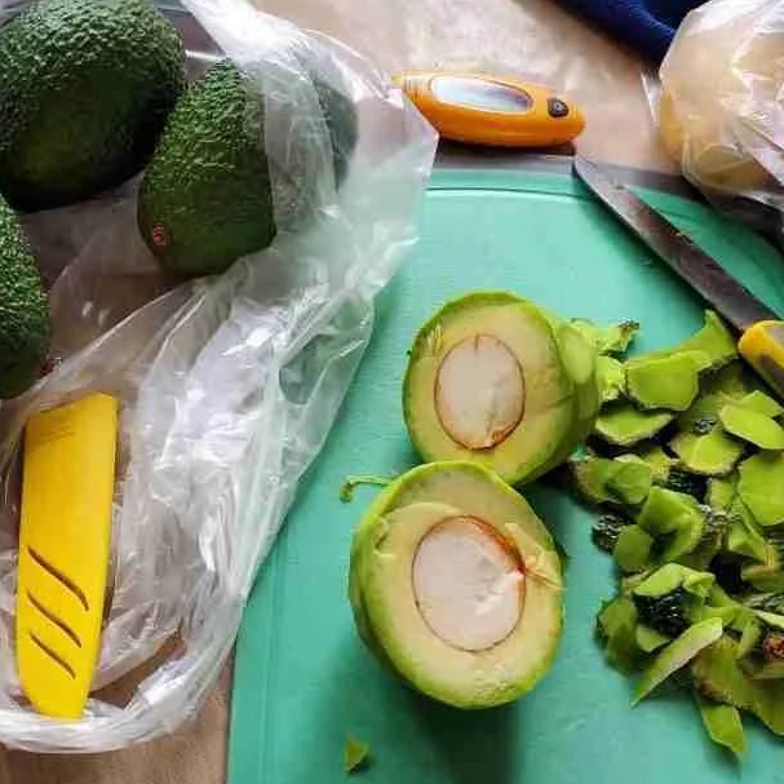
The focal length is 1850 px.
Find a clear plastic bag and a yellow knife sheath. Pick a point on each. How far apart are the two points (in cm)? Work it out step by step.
Clear plastic bag: pixel (138, 349), depth ~ 69.2 cm
Yellow knife sheath: pixel (63, 549), depth ~ 62.9 cm
Difference in the image plane ~ 7.1 cm
Depth difference = 69.2 - 62.9 = 6.3 cm
Total distance = sqrt(difference in the image plane**2 + depth difference**2) = sqrt(7.1**2 + 6.3**2) = 9.5 cm
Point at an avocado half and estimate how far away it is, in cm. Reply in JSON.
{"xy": [457, 584], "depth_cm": 60.6}
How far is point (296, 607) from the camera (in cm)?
65.4
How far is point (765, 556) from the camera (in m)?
0.650
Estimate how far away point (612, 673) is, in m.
0.645
